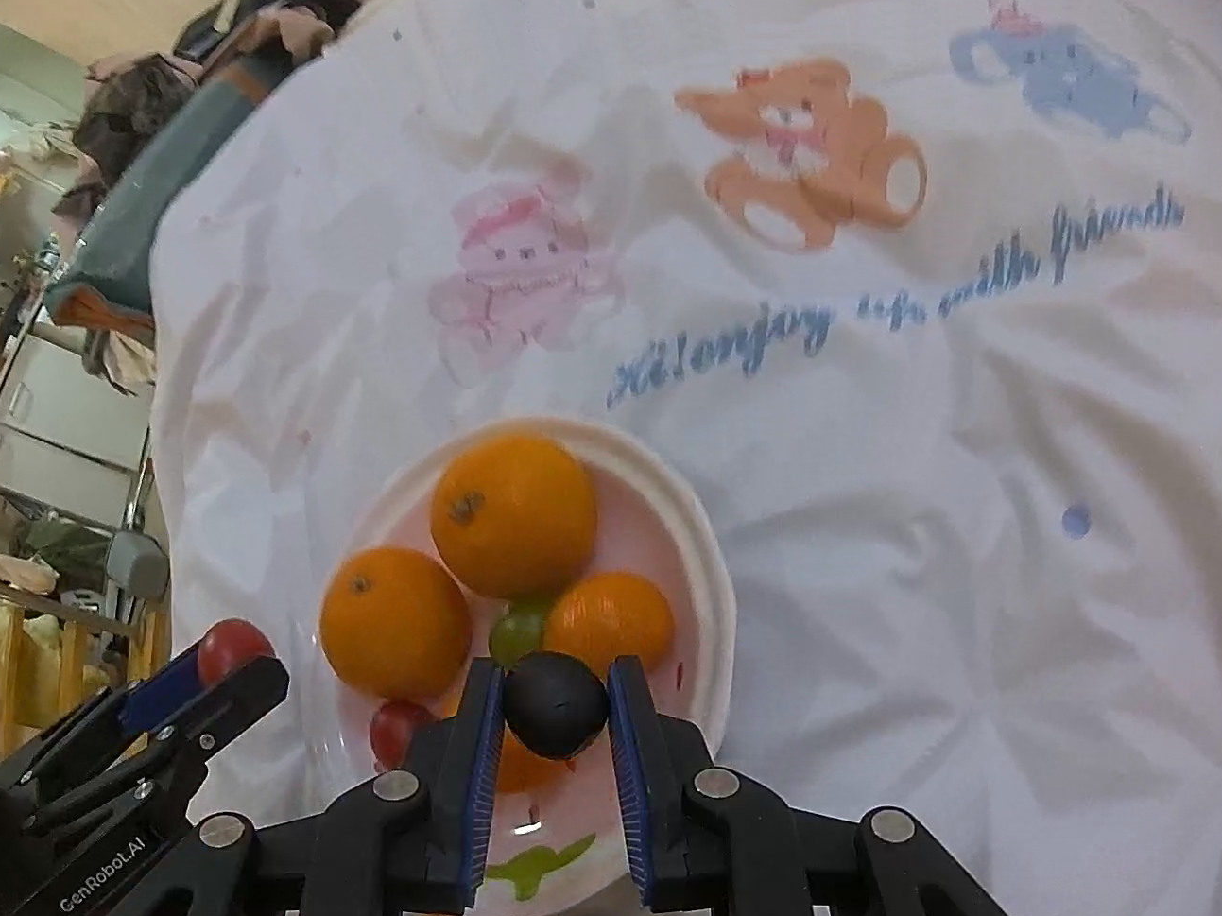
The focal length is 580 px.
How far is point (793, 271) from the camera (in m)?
0.20
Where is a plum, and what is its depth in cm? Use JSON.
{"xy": [555, 703], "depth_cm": 11.5}
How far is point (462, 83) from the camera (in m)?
0.37
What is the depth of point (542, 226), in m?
0.29
